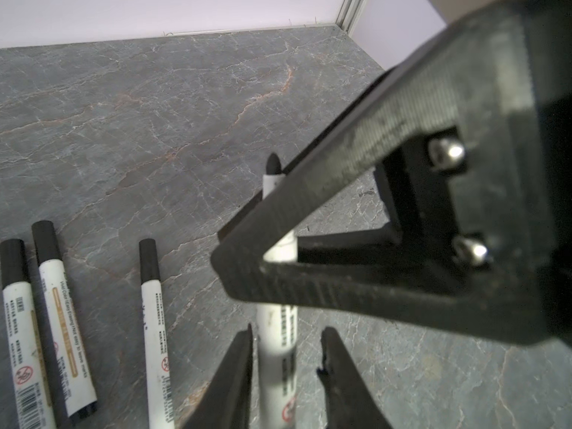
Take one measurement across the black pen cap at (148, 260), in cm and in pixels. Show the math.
Actual size: about 3.2 cm
Endpoints: (147, 239), (150, 280)
Apparent size = sqrt((150 - 147)^2 + (280 - 239)^2) = 41 px
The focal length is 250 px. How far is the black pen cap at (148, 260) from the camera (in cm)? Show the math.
Distance = focal length * actual size / apparent size = 250 * 3.2 / 41 = 19.5 cm
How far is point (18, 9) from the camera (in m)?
0.290
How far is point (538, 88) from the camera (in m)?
0.042
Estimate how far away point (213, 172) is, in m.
0.279
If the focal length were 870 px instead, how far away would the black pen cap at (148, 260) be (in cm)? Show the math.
Distance = focal length * actual size / apparent size = 870 * 3.2 / 41 = 67.9 cm
